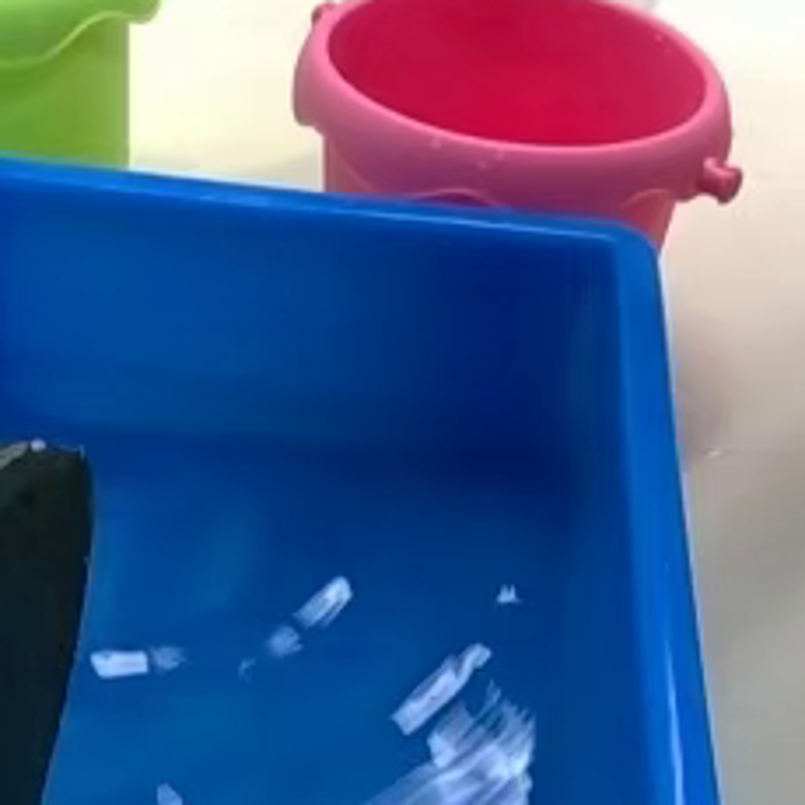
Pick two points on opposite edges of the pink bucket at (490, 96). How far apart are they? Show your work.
Real size: about 10.9 cm
Edges: (298, 66), (730, 135)
Size in the image = sqrt((730 - 298)^2 + (135 - 66)^2) = 437 px
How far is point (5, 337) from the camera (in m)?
0.334
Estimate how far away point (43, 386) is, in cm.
34.2
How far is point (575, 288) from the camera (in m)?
0.313
